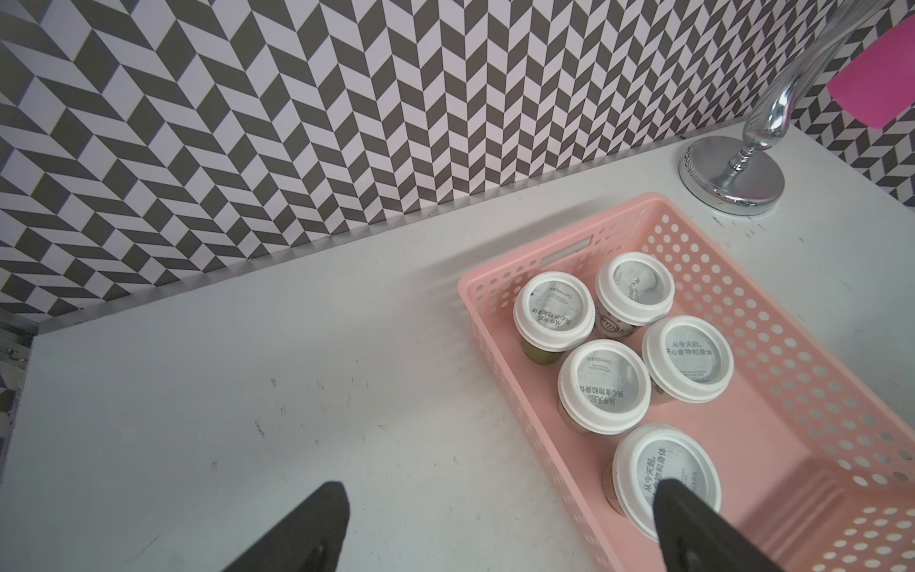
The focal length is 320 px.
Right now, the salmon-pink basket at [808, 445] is 38cm from the gripper tips.
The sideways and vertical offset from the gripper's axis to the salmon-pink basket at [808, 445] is 31cm right and 16cm down.
